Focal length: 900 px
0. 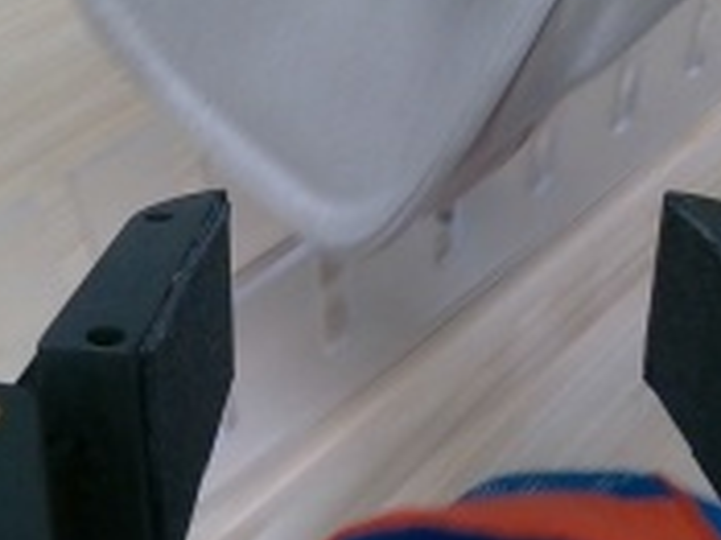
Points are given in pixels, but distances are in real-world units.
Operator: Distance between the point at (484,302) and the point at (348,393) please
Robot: approximately 0.052 m
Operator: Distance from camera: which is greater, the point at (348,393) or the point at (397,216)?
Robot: the point at (348,393)
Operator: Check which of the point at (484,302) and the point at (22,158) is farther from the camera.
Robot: the point at (22,158)
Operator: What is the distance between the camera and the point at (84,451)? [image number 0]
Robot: approximately 0.080 m
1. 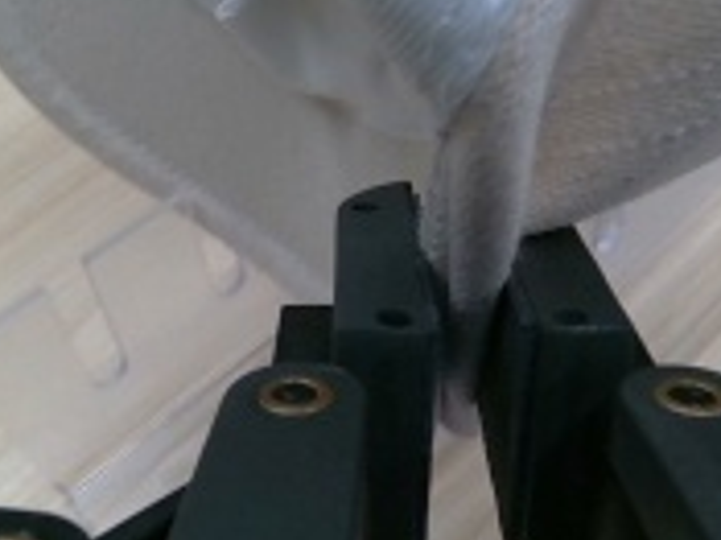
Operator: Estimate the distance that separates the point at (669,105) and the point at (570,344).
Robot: approximately 0.032 m
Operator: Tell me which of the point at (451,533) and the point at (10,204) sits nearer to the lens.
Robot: the point at (451,533)
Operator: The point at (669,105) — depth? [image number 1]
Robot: approximately 0.097 m
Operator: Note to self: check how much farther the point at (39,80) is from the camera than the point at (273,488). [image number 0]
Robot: approximately 0.130 m
